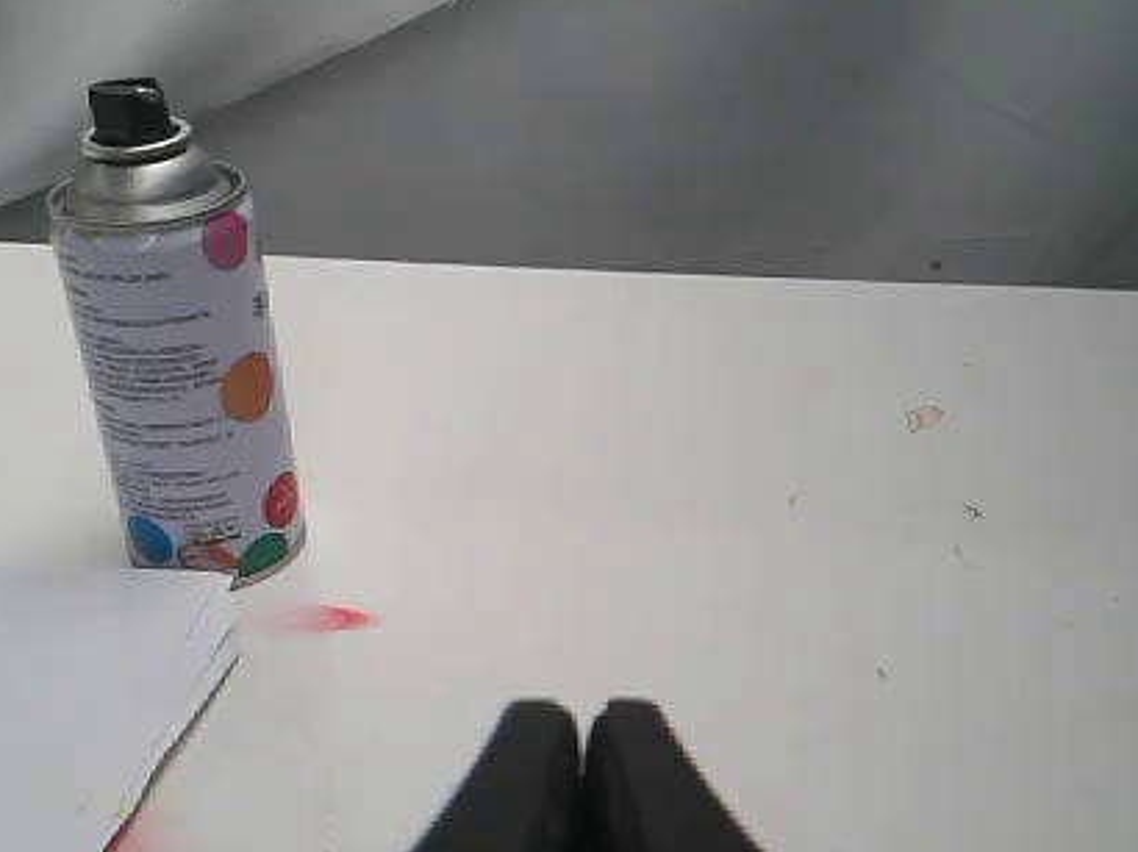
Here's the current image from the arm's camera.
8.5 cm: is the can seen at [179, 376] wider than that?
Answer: nope
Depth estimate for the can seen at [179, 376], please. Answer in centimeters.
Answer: 42
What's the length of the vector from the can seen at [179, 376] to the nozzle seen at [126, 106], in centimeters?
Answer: 8
